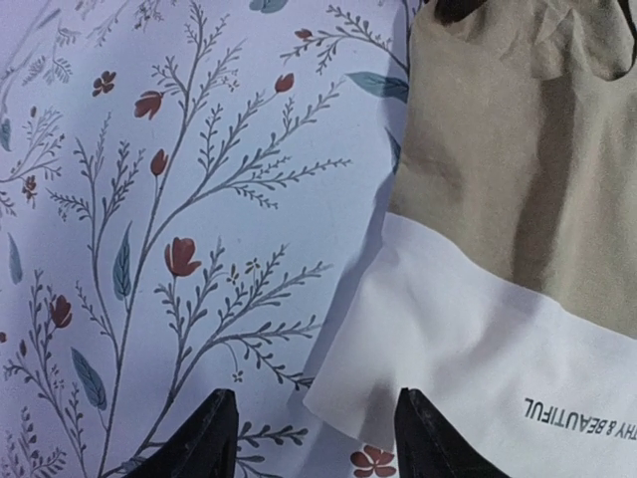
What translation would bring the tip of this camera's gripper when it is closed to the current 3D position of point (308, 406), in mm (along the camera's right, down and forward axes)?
(-3, 9, 15)

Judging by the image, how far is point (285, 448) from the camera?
107 mm

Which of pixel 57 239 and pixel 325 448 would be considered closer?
pixel 325 448

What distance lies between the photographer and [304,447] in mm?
107

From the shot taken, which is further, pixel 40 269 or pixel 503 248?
pixel 40 269

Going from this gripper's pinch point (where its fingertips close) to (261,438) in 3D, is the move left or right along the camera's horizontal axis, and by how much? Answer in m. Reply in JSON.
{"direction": "left", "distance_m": 0.020}

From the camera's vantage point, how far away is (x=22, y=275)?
132 millimetres

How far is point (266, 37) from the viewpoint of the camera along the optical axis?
13.4 cm

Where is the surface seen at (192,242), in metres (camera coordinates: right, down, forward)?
(-0.047, 0.003, 0.123)

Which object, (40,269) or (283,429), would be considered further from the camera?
(40,269)

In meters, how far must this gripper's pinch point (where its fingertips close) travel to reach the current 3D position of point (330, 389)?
0.016

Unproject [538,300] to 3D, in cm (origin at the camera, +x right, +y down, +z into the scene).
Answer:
(8.2, 2.4, 10.4)

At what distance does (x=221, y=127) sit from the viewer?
129mm

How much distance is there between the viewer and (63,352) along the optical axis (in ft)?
0.404

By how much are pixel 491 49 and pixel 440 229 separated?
0.087 m

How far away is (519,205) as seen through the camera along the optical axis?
0.110 meters

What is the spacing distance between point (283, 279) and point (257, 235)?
0.018m

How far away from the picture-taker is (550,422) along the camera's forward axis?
0.096m

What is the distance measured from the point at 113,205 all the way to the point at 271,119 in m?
0.078

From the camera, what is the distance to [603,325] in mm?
99

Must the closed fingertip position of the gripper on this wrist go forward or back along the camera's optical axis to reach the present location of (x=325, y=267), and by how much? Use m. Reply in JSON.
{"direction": "forward", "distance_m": 0.022}

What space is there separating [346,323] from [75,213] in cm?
13.2

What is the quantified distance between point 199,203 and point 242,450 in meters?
0.096

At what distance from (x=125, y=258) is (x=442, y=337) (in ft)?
0.413

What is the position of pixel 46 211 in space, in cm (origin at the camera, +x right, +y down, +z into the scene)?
(-13.7, -1.1, 13.5)
